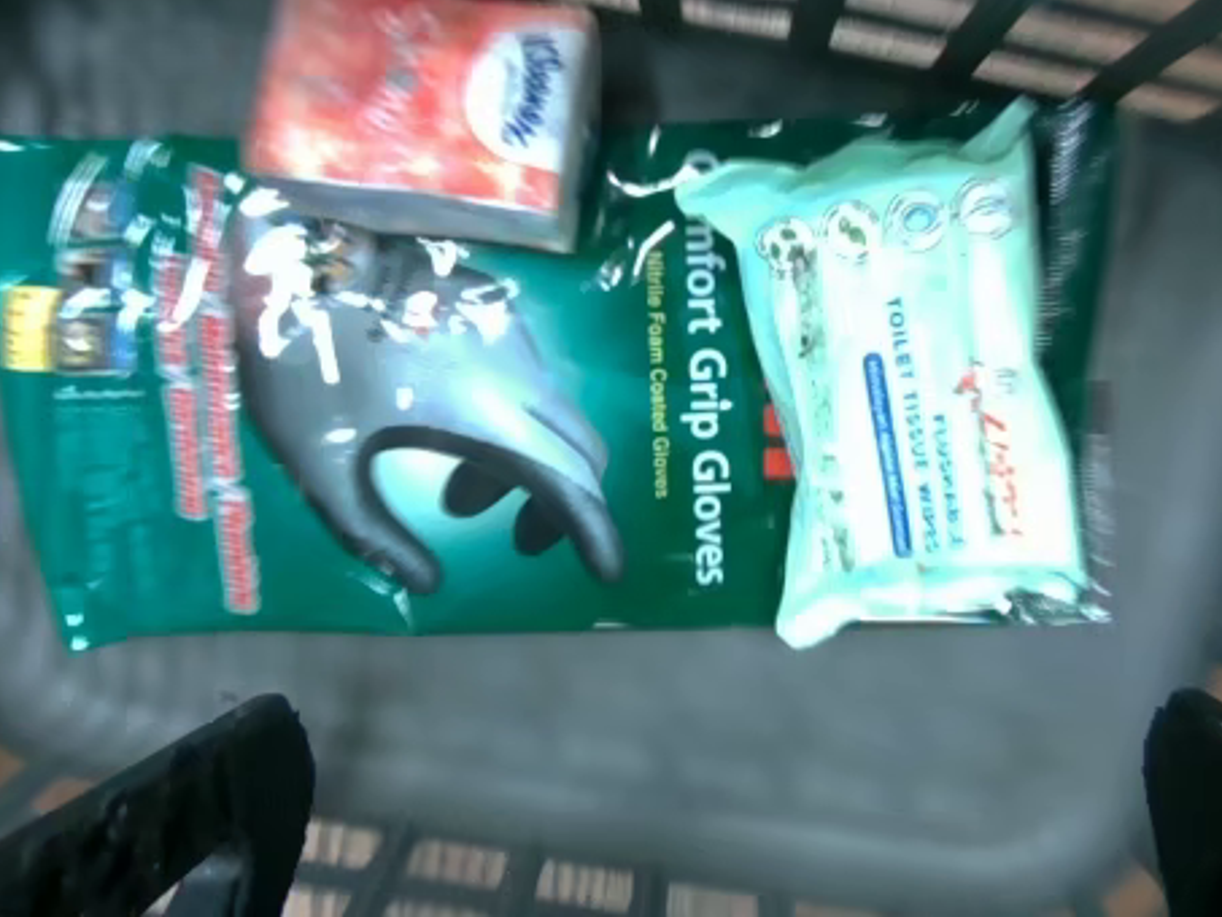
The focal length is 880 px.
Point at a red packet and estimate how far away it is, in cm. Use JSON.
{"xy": [427, 95], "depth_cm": 19.8}
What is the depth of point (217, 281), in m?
0.227
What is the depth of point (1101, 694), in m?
0.258
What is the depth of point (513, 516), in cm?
23.7
